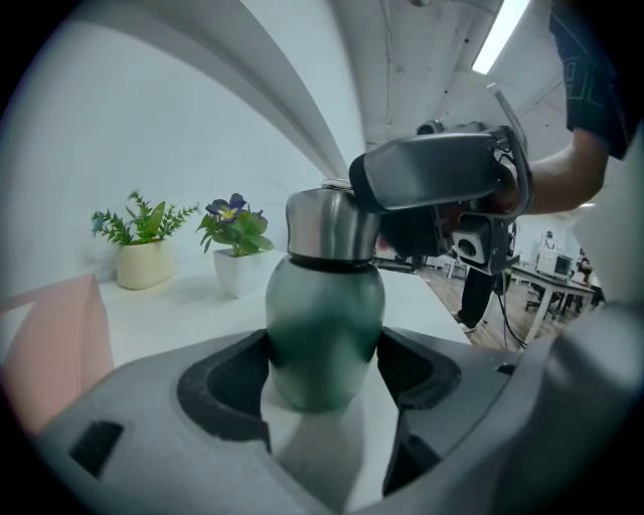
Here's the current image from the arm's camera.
Query: Please tell me the depth of point (395, 132) as seen from the camera. [millimetres]
Result: 2656
Query: I'm trying to figure out how much farther back point (210, 233) is than the cup located at (325, 301). Any idea? [millimetres]
Result: 119
Query: Estimate the distance between the camera and point (423, 197). [millimetres]
Result: 45
Query: What's the camera's distance to point (403, 305)? [millimetres]
Result: 241
Query: How far would I have to move to get from the cup located at (325, 301) to point (210, 233) in a straight line? [millimetres]
Result: 197
